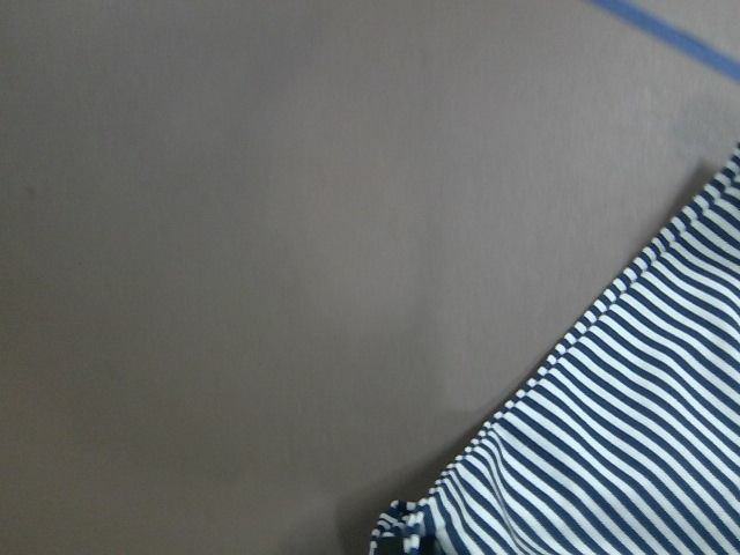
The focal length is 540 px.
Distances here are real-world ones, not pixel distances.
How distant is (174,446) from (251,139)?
118 mm

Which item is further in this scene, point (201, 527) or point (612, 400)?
point (612, 400)

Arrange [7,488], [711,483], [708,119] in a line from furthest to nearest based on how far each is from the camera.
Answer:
1. [708,119]
2. [711,483]
3. [7,488]

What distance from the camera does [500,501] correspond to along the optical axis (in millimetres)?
196

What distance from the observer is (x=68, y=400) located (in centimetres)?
18.8

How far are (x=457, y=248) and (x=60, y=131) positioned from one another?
158 mm

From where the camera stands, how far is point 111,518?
183 mm

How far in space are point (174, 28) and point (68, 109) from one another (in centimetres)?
5.2

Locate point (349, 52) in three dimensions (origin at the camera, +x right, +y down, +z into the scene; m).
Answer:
(-0.009, -0.094, 0.221)

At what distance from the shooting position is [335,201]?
210 millimetres

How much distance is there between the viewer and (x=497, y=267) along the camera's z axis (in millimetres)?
212

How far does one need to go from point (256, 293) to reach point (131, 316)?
4.5cm

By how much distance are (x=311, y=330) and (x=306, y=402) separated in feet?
0.087

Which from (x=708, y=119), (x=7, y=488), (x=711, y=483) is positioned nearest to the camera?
(x=7, y=488)

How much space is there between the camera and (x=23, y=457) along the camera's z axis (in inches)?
7.21

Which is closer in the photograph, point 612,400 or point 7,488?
point 7,488

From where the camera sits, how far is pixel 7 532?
0.179 m

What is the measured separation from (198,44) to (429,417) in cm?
17.2

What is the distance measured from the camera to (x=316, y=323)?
201mm

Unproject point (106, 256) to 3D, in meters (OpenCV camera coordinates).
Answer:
(-0.097, -0.009, 0.197)

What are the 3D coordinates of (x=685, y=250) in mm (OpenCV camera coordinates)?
(129, -12, 220)

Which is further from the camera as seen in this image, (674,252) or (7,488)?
(674,252)

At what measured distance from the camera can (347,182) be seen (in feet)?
0.696
